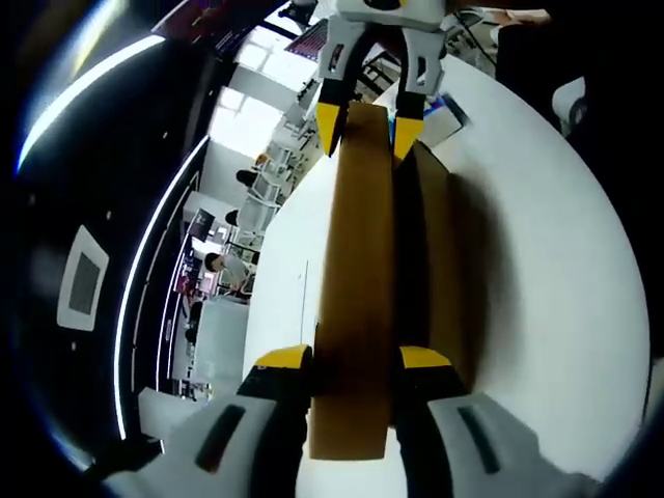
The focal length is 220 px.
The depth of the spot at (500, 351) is 15.5 cm.
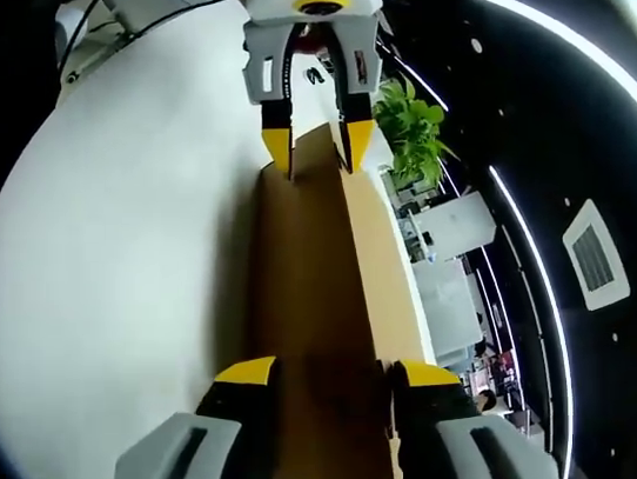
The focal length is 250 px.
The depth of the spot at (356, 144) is 18.1 cm.
